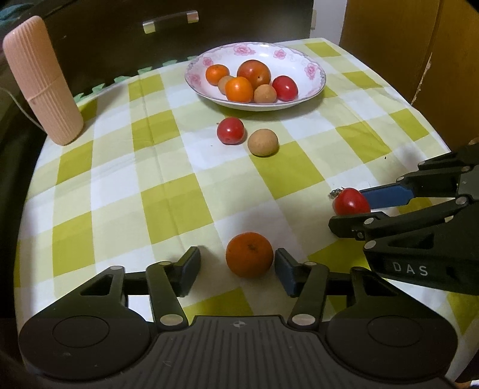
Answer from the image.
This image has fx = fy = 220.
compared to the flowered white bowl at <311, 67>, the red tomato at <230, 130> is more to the left in this shot.
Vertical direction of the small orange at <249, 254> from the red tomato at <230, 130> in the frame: down
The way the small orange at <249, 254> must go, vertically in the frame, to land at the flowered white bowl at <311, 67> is up.
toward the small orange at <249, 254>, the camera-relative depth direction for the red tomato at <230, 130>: closer
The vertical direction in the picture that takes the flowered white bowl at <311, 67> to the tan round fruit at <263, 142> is down.
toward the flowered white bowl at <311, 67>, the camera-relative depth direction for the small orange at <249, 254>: farther
